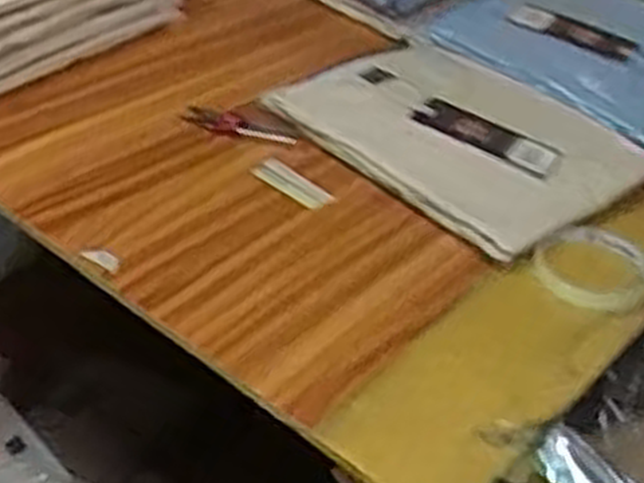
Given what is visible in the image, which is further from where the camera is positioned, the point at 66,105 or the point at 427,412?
the point at 66,105

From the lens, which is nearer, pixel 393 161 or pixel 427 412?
pixel 427 412

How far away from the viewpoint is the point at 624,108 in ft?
2.945

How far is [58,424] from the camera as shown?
167.3 cm

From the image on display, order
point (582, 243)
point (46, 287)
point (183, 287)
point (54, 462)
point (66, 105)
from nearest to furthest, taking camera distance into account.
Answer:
point (183, 287), point (582, 243), point (66, 105), point (54, 462), point (46, 287)

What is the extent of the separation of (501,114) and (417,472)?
37.0 cm

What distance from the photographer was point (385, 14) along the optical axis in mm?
1006

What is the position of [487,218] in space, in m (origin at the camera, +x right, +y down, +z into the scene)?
(0.120, -0.017, 0.743)

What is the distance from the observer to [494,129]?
82.0 centimetres

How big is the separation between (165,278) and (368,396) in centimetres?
16.2

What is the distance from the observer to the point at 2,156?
74.8 cm

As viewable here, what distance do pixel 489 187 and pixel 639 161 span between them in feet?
0.471

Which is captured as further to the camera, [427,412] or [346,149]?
[346,149]

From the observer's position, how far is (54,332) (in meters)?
1.710

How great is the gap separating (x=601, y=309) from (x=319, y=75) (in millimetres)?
327

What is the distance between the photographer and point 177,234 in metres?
0.714

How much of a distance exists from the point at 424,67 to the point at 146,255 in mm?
340

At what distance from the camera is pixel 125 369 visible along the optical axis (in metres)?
1.686

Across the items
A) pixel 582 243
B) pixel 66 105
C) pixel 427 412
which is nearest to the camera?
pixel 427 412

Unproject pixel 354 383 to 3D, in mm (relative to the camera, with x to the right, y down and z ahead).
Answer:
(20, 84, 609)

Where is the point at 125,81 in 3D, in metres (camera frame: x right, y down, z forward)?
(-0.170, -0.138, 0.890)

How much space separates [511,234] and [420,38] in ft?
0.998

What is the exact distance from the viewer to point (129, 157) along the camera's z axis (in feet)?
2.599
